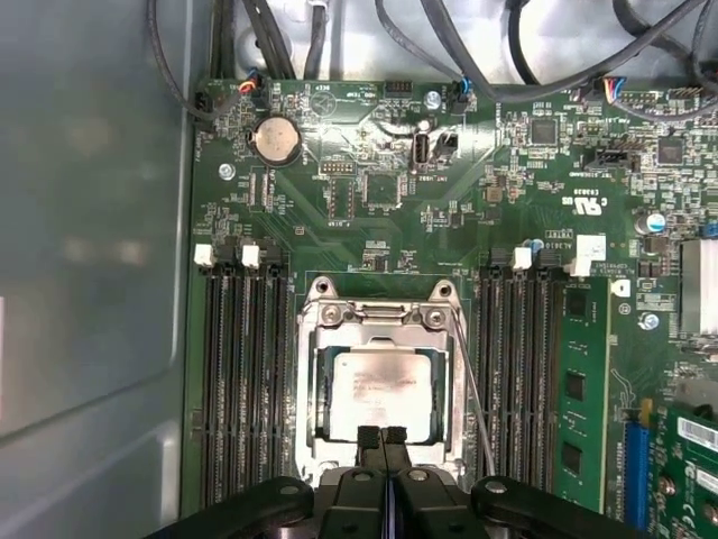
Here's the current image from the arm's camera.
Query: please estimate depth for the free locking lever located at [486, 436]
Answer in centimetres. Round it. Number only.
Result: 20
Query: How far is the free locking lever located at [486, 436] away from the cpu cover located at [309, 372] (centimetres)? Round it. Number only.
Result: 8
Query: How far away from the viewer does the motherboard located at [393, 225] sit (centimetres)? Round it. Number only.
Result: 20
